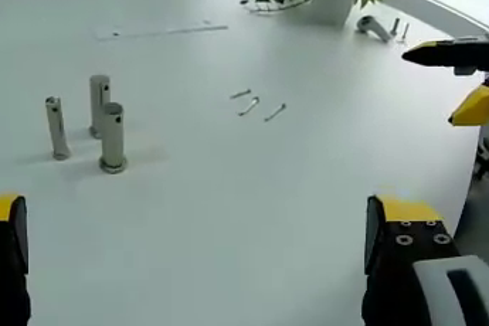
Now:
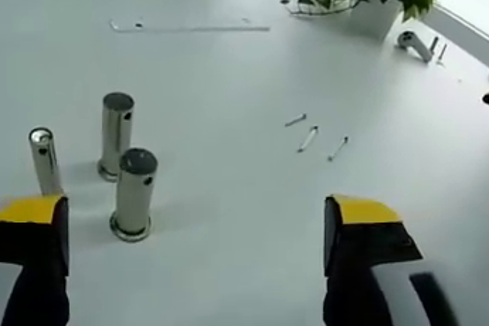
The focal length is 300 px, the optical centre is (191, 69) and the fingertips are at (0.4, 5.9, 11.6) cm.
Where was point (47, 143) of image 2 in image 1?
[57, 104]
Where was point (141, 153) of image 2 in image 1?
[113, 105]
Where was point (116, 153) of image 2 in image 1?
[101, 116]
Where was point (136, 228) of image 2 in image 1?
[118, 163]
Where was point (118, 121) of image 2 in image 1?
[100, 92]
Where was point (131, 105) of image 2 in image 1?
[108, 80]
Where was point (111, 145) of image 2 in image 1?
[97, 109]
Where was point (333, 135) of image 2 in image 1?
[273, 103]
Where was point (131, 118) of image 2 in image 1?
[108, 89]
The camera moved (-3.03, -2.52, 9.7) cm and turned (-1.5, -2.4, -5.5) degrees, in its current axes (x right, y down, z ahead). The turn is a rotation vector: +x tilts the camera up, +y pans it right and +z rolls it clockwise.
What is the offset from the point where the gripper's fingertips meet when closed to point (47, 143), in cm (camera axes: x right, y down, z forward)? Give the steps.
Same point in image 1: (57, 104)
Lens distortion: too large to triangulate
Depth by eye ≈ 13.7 cm
Right of the camera ≈ -7.3 cm
Down from the camera ≈ 3.8 cm
From the fingertips = (right, down, depth) - fingertips = (-7.3, 3.8, 13.7) - (0.4, 5.9, 11.6) = (-7.7, -2.1, 2.1) cm
Would closing now pinch that exact spot? no
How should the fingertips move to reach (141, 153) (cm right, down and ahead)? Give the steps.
Same point in image 1: (113, 105)
Lens distortion: small
With the camera's turn undone = (113, 105) rotated by (1.5, 2.4, 5.5) degrees = (124, 90)
Shift in y = 90 - 153 = -63 px
Pixels from centre = 90 - 69 = 21 px
Depth = (focal length · move down - pixels from centre · move ahead) / shift = (300 · (-2.52) - 21 · 9.7) / (-63) = (-756 - 203.7) / (-63) = -959.7 / (-63) = 15.2 cm
Right of the camera ≈ -2.6 cm
Down from the camera ≈ 4.4 cm
From the fingertips = (right, down, depth) - fingertips = (-2.6, 4.4, 15.2) - (0.4, 5.9, 11.6) = (-3.0, -1.5, 3.6) cm
Would closing now pinch that exact spot? no
